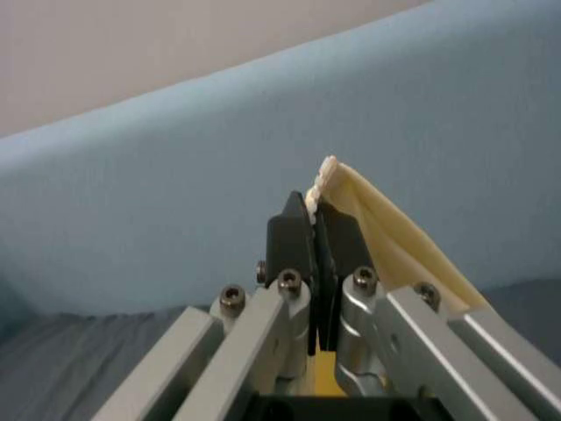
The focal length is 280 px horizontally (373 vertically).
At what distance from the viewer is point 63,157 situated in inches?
22.91

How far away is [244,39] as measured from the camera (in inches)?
22.83

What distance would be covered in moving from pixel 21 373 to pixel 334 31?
2.837 feet

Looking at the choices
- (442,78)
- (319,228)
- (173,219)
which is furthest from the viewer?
(173,219)

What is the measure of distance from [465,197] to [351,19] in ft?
1.035

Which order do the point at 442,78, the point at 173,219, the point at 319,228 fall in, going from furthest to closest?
the point at 173,219 > the point at 442,78 > the point at 319,228

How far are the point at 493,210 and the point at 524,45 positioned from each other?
18.5cm

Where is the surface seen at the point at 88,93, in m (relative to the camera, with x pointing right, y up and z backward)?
(-0.455, 0.214, -0.675)

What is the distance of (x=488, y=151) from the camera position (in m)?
0.431

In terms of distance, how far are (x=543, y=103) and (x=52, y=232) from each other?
944mm

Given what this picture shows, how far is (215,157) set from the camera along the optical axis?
0.517 meters

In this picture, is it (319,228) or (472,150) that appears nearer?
(319,228)

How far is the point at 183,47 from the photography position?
60.3 cm

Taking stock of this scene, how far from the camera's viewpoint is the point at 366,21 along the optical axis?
537 millimetres

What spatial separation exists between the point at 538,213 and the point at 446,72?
0.231 m

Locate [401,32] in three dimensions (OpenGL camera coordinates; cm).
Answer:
(18.8, 20.6, -42.9)

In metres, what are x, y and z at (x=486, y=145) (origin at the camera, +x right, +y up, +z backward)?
(0.317, 0.077, -0.429)

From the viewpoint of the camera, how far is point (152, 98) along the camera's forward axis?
1.828 feet

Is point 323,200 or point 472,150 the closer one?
point 323,200

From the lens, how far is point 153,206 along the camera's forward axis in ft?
1.881

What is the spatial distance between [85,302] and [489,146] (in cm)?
88.7

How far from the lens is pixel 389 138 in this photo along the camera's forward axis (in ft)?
1.478

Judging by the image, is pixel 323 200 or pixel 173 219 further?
pixel 173 219
